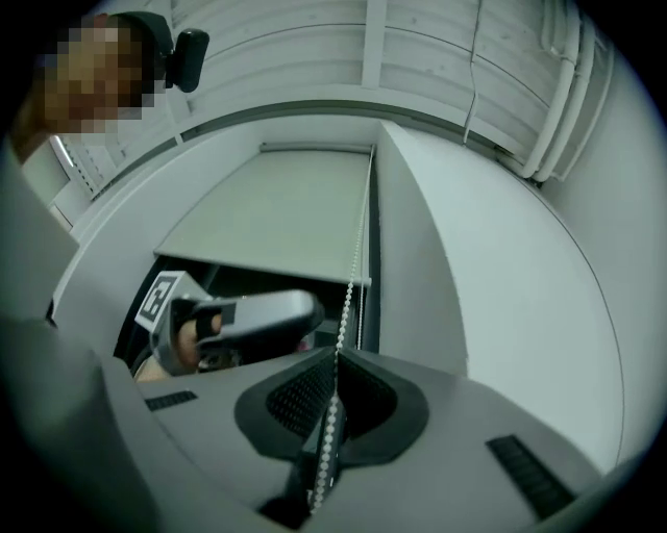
**the depth at pixel <398, 134>? In inches, please.**
Approx. 17.4 inches.

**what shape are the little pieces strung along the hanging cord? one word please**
round

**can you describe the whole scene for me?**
a fisheye view looks up at a pale roller blind set in a white wall recess, with a beaded chain hanging down to a dark gripper at the bottom. a person with a pixelated face is at the top left, and a hand is holding a grey device with a black and white marker near it. the ceiling is white with beams, and white pipes run along the upper right.

**Quick check: how far is pixel <448, 230> from the blind @ <281, 213>? In inches, please.**
Approx. 18.7 inches.

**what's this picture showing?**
a gripper at the beaded chain of a roller blind, seen through a fisheye camera in a white room.

**Can you tell me which is farther away, pixel <479, 293> or the blind @ <281, 213>?**
The blind @ <281, 213>.

**Which sits in front relative to the camera, pixel <273, 323> or pixel <425, 303>?**
Pixel <273, 323>.

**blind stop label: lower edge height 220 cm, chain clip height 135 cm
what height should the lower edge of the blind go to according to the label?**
the lower edge should go to 220 cm.

